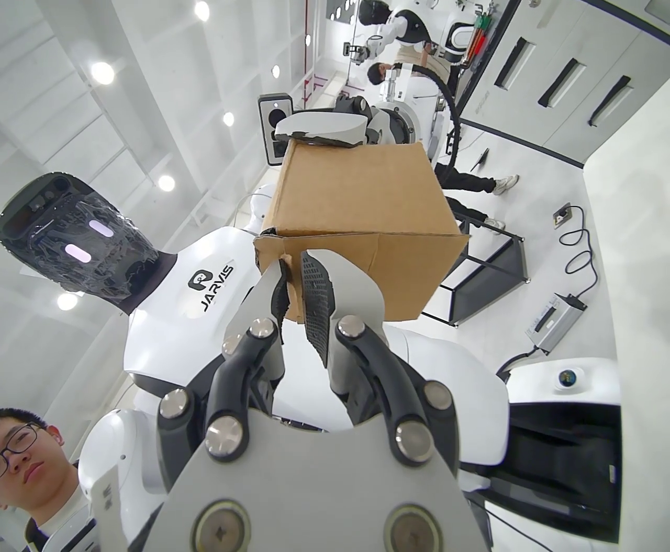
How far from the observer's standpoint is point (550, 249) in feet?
4.52

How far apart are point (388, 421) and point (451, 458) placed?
0.70 inches

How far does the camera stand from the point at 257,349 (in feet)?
0.27

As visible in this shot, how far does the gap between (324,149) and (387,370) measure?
0.530 feet

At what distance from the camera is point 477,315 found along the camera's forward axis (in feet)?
5.92

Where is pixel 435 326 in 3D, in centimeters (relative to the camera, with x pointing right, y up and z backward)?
(92.6, -48.7, -218.6)

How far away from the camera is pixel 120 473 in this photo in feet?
0.93

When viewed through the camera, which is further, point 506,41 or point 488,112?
point 488,112

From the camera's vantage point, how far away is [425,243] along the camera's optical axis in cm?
13.3

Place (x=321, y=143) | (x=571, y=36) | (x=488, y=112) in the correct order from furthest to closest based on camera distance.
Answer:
(x=488, y=112), (x=571, y=36), (x=321, y=143)

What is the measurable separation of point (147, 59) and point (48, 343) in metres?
4.30

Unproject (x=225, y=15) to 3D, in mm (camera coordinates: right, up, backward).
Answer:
(-1738, 4351, -3962)

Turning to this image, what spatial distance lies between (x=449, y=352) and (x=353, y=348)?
16.44 inches

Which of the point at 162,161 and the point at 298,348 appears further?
the point at 162,161

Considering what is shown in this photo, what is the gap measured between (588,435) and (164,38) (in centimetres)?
561.5

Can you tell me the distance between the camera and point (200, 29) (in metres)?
3.73

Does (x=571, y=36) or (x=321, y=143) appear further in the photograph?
(x=571, y=36)

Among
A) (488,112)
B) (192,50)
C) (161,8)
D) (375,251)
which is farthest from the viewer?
(192,50)

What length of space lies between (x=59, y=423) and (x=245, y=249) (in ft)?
18.95

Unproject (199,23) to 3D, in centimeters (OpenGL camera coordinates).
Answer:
(-203.3, 393.1, -368.5)

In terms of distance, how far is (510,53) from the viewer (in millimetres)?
586

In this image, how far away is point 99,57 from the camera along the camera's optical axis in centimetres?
293.1

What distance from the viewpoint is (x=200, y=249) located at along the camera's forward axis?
1.329ft
